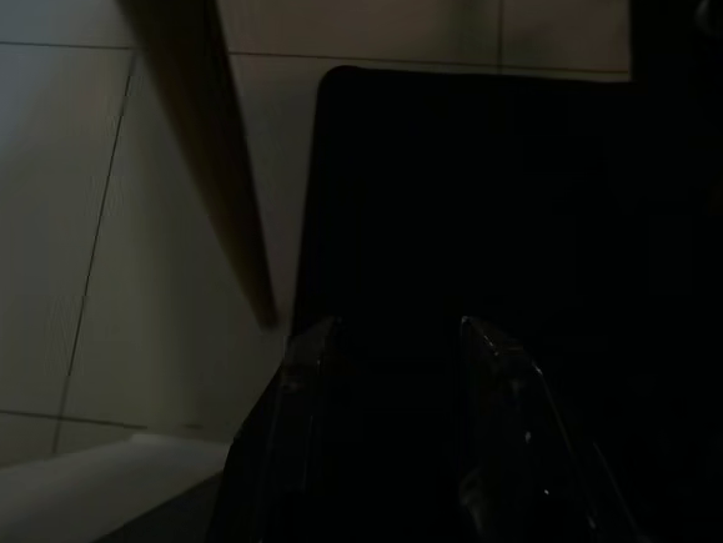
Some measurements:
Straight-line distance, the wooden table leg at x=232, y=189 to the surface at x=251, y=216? 2.0 inches
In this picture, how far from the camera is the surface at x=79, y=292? 30.6 inches
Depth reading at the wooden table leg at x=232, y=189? 16.0 inches
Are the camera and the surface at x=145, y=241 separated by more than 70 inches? no
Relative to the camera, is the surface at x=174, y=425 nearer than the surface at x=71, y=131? yes
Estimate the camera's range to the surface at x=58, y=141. 33.2 inches
